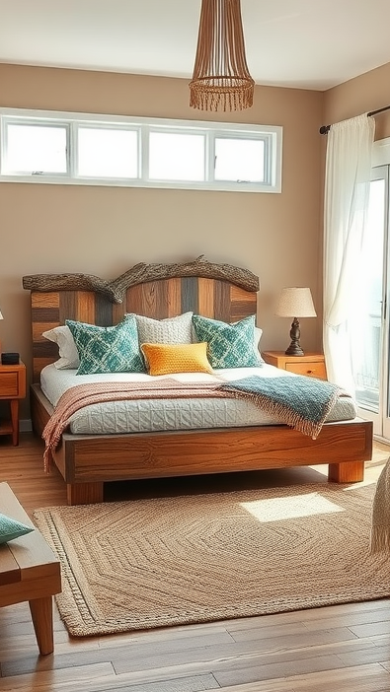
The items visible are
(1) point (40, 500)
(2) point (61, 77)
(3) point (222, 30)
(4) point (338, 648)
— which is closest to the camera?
(4) point (338, 648)

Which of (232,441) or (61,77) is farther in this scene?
(61,77)

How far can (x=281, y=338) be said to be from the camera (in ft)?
21.6

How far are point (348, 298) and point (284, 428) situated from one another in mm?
1879

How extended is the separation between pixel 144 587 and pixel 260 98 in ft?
14.6

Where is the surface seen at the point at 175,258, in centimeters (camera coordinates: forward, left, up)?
(626, 16, 69)

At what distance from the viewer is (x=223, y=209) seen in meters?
6.35

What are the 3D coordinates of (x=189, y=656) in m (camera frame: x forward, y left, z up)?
(2.54, 0.02, -0.99)

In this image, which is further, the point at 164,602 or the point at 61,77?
the point at 61,77

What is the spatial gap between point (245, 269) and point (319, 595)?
373 cm

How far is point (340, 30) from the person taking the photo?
4792mm

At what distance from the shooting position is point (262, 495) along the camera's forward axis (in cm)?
431

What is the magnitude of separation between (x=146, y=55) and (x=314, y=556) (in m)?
3.67

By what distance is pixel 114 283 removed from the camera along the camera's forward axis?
19.6 ft

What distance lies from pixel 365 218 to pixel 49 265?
2.37 metres

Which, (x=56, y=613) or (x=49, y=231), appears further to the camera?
(x=49, y=231)

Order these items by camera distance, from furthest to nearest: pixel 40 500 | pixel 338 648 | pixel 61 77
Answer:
pixel 61 77
pixel 40 500
pixel 338 648

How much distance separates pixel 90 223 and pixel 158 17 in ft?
5.99

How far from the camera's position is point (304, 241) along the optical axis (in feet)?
21.6

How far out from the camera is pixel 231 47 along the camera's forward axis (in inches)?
125

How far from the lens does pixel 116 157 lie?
6.14 meters

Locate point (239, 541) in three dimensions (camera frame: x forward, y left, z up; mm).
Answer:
(3547, -199, -875)

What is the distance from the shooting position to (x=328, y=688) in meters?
2.34
